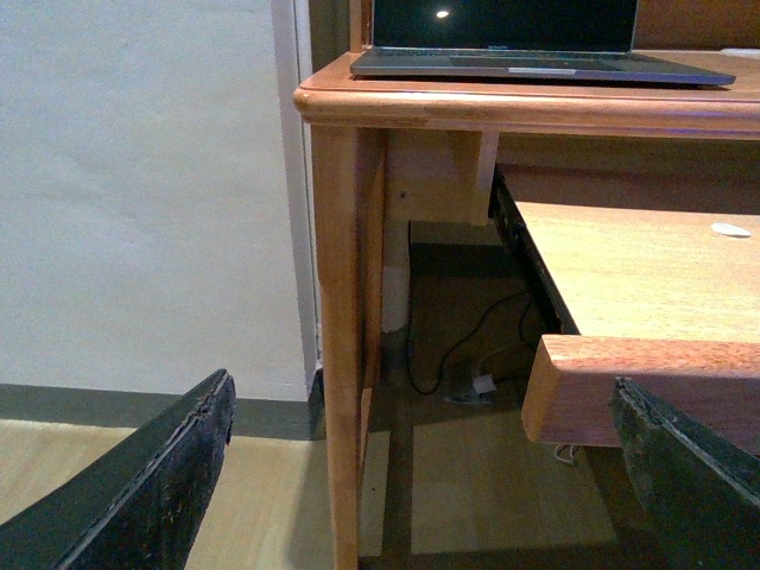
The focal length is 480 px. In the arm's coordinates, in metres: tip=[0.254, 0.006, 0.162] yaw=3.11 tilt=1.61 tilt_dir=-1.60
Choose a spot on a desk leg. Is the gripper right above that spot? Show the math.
Desk leg: at (347, 153)
Where the gripper would land: (407, 567)
Error right in the picture ≈ -0.033 m
Error up in the picture ≈ 0.297 m
Picture right, in the arm's axes = (cos(yaw), sin(yaw)) = (cos(3.11), sin(3.11)) = (-1.000, 0.032)
Picture up, in the arm's axes = (-sin(yaw), cos(yaw)) = (-0.032, -1.000)
Move = error right × picture right + error up × picture up = -0.033 × (-1.000, 0.032) + 0.297 × (-0.032, -1.000) = (0.023, -0.298) m
Target = tip + move = (0.254, 0.006) + (0.023, -0.298) = (0.277, -0.292) m
Distance to move = √(0.023² + (-0.298)²) = 0.299 m
Lined up (within 0.02 m)? 0.299 ≥ 0.02, so no
